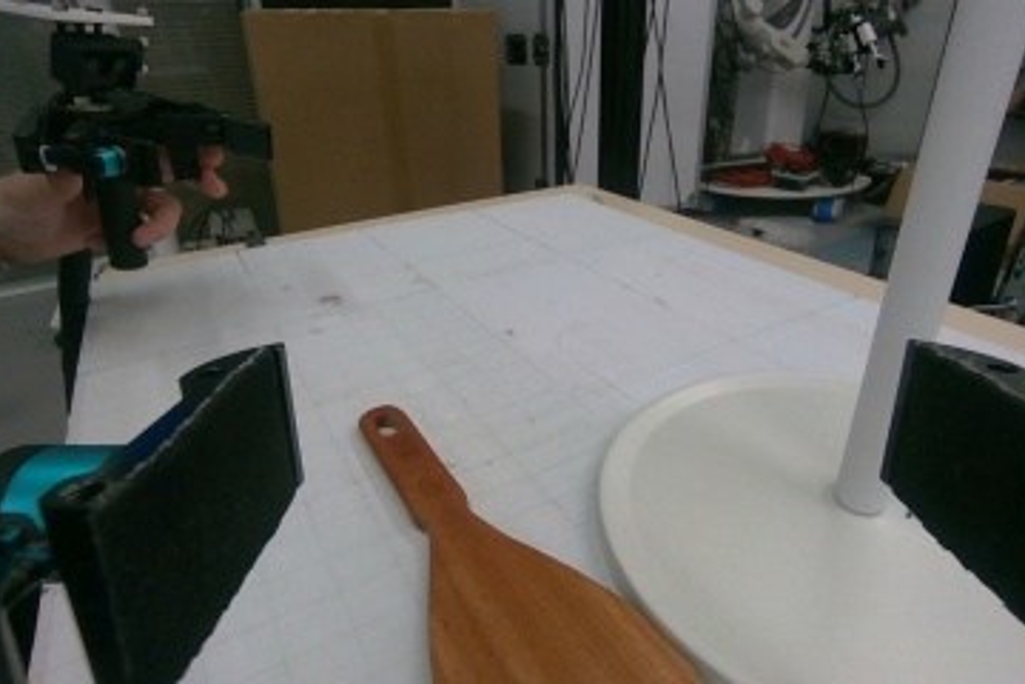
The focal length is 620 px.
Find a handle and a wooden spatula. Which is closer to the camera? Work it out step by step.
Handle: at (428, 491), depth ≈ 26.7 cm
Wooden spatula: at (525, 622), depth ≈ 20.8 cm
Comparison: 20.8 < 26.7
Answer: wooden spatula
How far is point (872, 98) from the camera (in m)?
3.009
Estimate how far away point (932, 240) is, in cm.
19.5
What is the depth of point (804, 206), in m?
2.815
